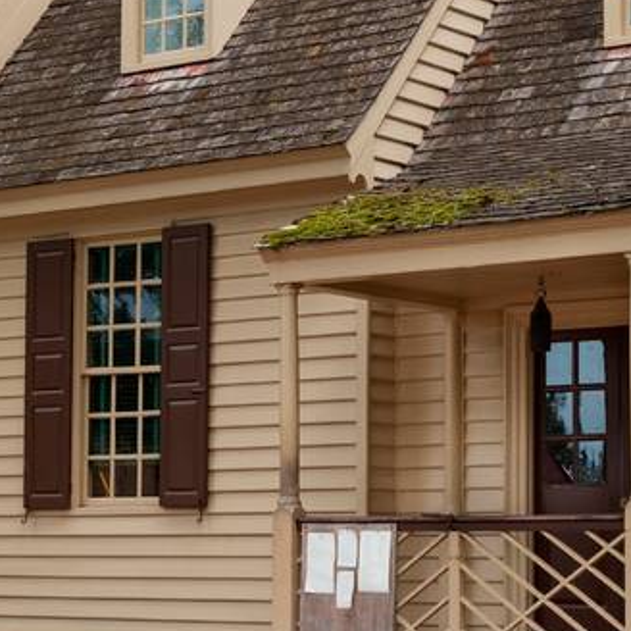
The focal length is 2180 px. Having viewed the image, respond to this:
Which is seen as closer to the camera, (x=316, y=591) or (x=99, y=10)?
(x=316, y=591)

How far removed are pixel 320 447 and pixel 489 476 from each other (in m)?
1.19

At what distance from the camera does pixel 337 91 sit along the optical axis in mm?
14470

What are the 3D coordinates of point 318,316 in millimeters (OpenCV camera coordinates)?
(19, 6, 14572)

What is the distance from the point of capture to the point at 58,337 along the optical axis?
15768 millimetres

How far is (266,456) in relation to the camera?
48.0ft

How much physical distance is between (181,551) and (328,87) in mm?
3341

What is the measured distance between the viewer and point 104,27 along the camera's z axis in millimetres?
16869

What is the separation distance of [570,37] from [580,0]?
382 millimetres

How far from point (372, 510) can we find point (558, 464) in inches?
48.9

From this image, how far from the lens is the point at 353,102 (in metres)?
14.3

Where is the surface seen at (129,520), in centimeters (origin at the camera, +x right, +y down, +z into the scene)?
(-130, 144, 1535)

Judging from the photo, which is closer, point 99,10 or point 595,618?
point 595,618

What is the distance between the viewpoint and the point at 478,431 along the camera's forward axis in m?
14.1

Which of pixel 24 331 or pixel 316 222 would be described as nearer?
pixel 316 222

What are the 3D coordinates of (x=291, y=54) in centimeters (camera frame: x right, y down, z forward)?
(-17, -182, 1516)

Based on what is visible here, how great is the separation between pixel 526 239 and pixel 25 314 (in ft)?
16.9

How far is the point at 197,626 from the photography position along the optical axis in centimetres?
1496

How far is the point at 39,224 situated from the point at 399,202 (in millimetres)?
3832

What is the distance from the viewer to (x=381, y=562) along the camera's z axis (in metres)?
12.7

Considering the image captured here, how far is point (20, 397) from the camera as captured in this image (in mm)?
16090
